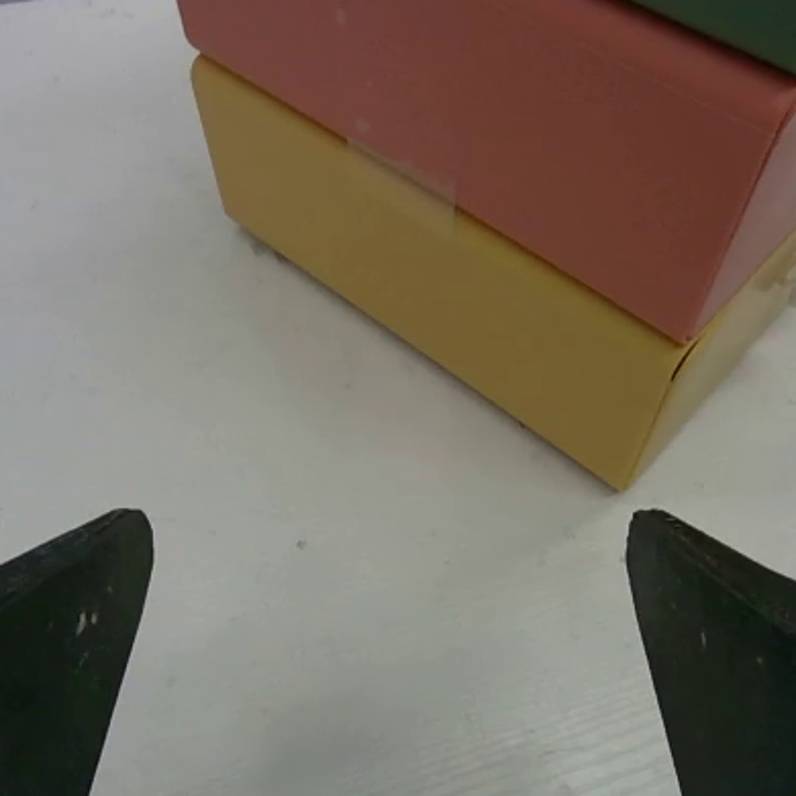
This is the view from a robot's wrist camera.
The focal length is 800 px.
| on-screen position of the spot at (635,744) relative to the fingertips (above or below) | below |
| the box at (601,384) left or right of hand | right |
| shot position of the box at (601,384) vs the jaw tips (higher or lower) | higher |
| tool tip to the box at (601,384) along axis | 78 mm |
